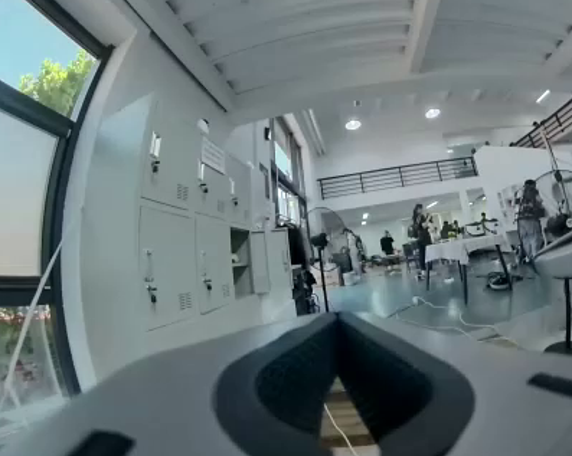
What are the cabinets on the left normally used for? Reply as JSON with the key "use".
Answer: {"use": "storing belongings securely"}
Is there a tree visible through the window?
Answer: Yes, green leaves can be seen through the window at the upper left.
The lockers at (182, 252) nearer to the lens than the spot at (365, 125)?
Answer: Yes.
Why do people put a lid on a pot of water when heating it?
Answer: A lid traps heat and steam, so the water boils faster.
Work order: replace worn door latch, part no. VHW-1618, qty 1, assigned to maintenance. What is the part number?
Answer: The part number is VHW-1618.
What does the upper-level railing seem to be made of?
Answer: Dark painted metal
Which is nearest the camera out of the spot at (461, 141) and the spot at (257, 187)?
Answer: spot at (257, 187)
